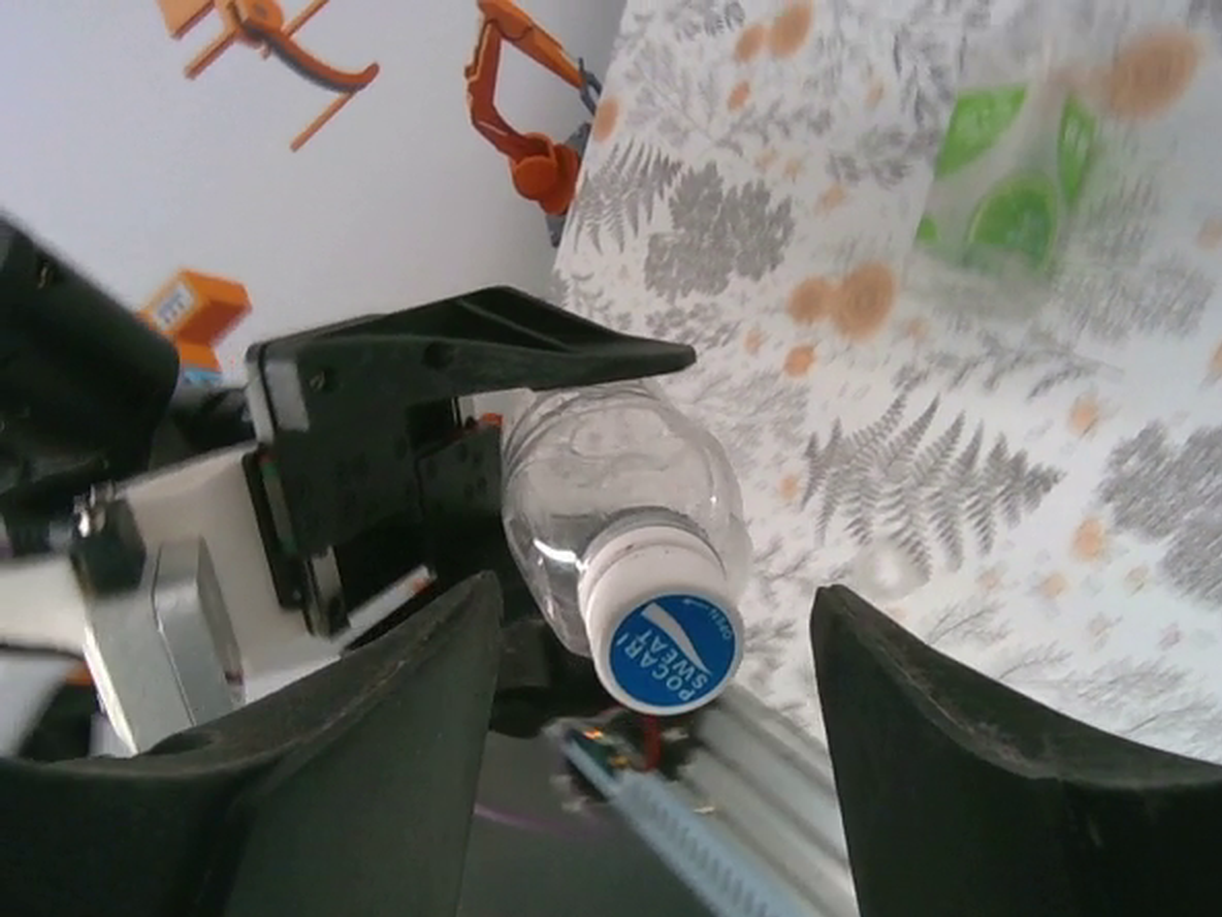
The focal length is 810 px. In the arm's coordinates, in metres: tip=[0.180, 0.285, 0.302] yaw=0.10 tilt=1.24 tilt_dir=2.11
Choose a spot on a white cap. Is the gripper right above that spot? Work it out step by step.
White cap: pixel (665, 645)
Spot straight below the gripper: (655, 596)
Error right in the picture ~ -0.002 m
Error up in the picture ~ -0.009 m
Picture right, in the arm's axes = (cos(yaw), sin(yaw)) = (cos(0.10), sin(0.10)) = (0.995, 0.100)
Picture up, in the arm's axes = (-sin(yaw), cos(yaw)) = (-0.100, 0.995)
Move = error right * picture right + error up * picture up = -0.002 * (0.995, 0.100) + (-0.009) * (-0.100, 0.995) = (-0.001, -0.009) m
Goal = tip + move = (0.180, 0.285) + (-0.001, -0.009) = (0.179, 0.276) m
Distance to move = sqrt((-0.001)**2 + (-0.009)**2) = 0.009 m
Lined up (within 0.02 m)? 0.009 < 0.02, so yes
